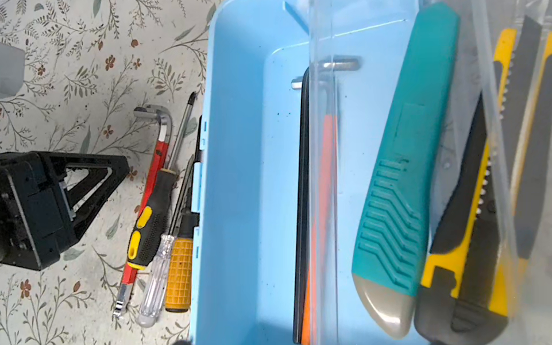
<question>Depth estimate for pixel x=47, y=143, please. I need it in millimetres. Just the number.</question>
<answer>486</answer>
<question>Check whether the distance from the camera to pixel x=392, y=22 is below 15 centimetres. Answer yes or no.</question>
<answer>No.</answer>
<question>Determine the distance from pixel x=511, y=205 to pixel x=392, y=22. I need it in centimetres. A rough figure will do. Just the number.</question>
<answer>18</answer>
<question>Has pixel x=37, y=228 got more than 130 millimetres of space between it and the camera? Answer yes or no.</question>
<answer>Yes.</answer>
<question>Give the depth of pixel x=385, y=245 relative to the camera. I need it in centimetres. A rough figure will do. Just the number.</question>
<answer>19</answer>
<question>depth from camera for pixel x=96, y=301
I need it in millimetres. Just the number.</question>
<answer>402</answer>
